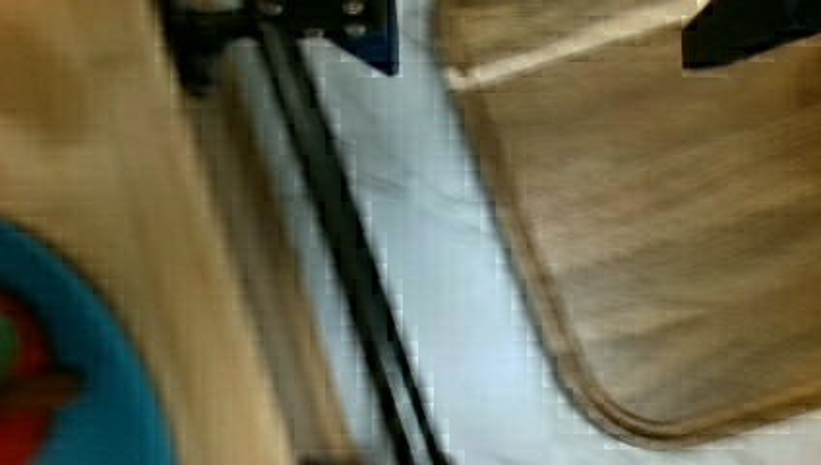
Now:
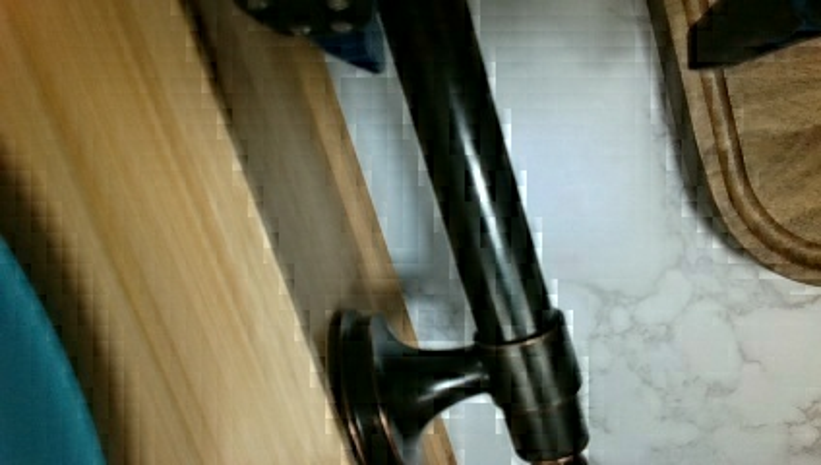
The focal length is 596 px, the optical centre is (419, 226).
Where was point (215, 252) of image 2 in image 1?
[242, 396]
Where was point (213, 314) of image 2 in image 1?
[237, 432]
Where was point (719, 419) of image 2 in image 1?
out of view
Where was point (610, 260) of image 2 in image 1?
[510, 435]
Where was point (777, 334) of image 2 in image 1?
out of view
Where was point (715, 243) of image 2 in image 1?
[582, 421]
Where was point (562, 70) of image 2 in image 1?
[466, 300]
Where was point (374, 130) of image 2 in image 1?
[341, 340]
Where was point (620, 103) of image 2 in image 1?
[506, 322]
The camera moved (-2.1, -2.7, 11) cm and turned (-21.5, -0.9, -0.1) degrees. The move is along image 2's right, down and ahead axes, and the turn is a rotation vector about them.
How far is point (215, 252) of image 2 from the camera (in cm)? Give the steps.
Match in image 1: (242, 396)
Lens distortion: small
Without the rotation = (242, 396) rotated by (21.5, 0.9, 0.1) degrees = (258, 167)
Disparity in y = 167 - 252 = -85 px
Pixels from centre = 167 - 226 = -59 px
Depth = (focal length * move down - pixels from centre * move ahead) / disparity = (596 * (-2.7) - (-59) * 11) / (-85) = (-1609.2 - (-649)) / (-85) = -960.2 / (-85) = 11.3 cm
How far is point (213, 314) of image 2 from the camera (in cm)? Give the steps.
Match in image 1: (237, 432)
Lens distortion: small
Without the rotation = (237, 432) rotated by (21.5, 0.9, 0.1) degrees = (257, 200)
Disparity in y = 200 - 314 = -114 px
Pixels from centre = 200 - 226 = -26 px
Depth = (focal length * move down - pixels from centre * move ahead) / disparity = (596 * (-2.7) - (-26) * 11) / (-114) = (-1609.2 - (-286)) / (-114) = -1323.2 / (-114) = 11.6 cm
